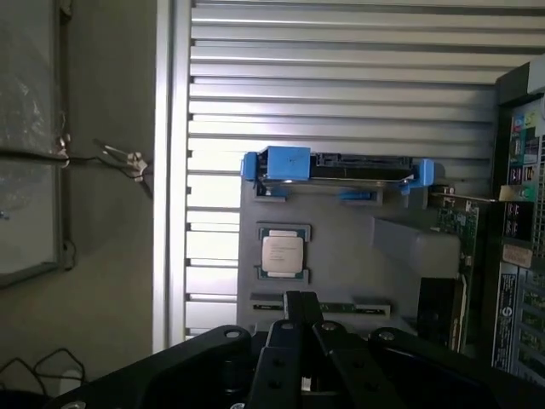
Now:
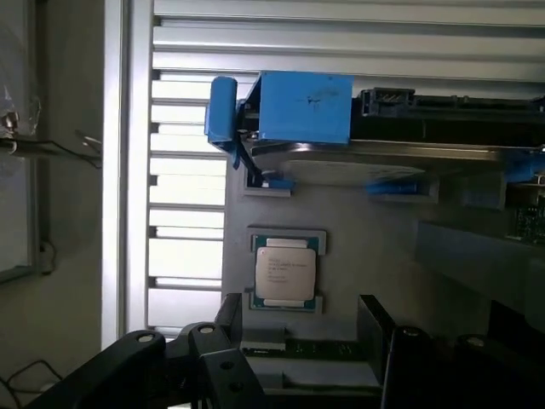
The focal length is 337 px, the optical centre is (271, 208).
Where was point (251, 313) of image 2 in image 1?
[259, 282]
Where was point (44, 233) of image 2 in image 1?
[66, 233]
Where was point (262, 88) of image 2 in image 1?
[269, 154]
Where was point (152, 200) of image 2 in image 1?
[188, 205]
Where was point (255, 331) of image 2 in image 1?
[262, 294]
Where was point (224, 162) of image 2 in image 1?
[239, 177]
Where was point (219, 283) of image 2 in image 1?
[236, 262]
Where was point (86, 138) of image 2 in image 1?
[106, 147]
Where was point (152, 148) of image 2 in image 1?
[189, 168]
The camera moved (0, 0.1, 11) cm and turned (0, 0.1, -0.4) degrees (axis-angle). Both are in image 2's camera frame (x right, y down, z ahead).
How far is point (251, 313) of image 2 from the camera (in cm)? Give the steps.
In image 1: (259, 282)
Lens distortion: small
Without the rotation = (259, 282) rotated by (0, -0.1, 0.4) degrees = (258, 282)
Parallax in y = 282 - 313 = -31 px
Pixels from centre = 282 - 208 = 74 px
Depth = (focal length × move down - pixels from centre × move ahead) / parallax = (337 × 0.1 - 74 × 11) / (-31) = (33.7 - 814) / (-31) = -780.3 / (-31) = 25.2 cm
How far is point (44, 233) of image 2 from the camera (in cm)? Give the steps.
In image 1: (66, 233)
Lens distortion: small
Without the rotation = (66, 233) rotated by (0, -0.1, 0.4) degrees = (65, 232)
Parallax in x = 65 - 44 = 21 px
Pixels from centre = 65 - 271 = -206 px
Depth = (focal length × move right - pixels from centre × move ahead) / parallax = (337 × 0 - (-206) × 11) / 21 = (0 - (-2266)) / 21 = 2266 / 21 = 107.9 cm
